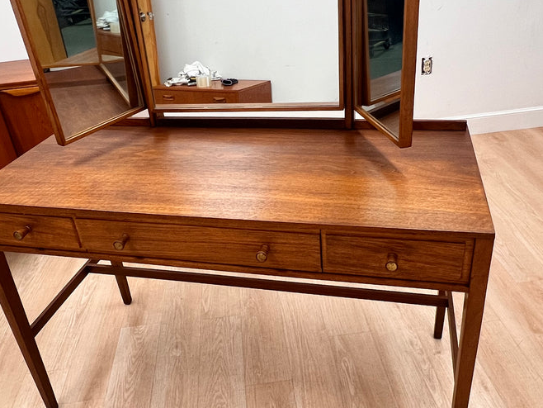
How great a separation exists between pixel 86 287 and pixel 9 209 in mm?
1015

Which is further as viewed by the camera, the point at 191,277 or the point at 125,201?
the point at 191,277

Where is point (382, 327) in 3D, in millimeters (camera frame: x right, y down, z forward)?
(396, 438, 1740)

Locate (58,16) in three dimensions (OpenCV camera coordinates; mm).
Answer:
(-552, -484, 1210)

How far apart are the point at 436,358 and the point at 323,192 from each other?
0.88m

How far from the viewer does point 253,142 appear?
1.32 m

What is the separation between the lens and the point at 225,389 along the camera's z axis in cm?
155

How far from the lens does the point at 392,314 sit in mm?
1795

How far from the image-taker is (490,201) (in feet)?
7.84

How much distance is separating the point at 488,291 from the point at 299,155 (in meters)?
1.09

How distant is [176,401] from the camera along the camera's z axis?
1.53 metres

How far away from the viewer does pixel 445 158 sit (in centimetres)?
113

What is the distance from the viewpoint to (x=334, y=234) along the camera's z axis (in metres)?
0.95

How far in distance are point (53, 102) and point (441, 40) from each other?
2376 mm

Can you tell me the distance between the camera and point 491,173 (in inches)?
103

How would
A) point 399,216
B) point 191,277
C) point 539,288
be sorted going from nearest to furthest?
1. point 399,216
2. point 191,277
3. point 539,288

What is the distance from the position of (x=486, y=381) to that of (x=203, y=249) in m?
1.03

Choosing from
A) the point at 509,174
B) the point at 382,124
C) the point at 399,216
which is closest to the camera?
the point at 399,216

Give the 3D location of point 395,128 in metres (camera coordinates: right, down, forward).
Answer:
(0.30, -0.18, 1.13)

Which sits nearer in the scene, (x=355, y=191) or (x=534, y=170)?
(x=355, y=191)

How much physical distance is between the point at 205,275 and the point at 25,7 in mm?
879

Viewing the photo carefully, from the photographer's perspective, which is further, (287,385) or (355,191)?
(287,385)

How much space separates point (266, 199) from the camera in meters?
1.03
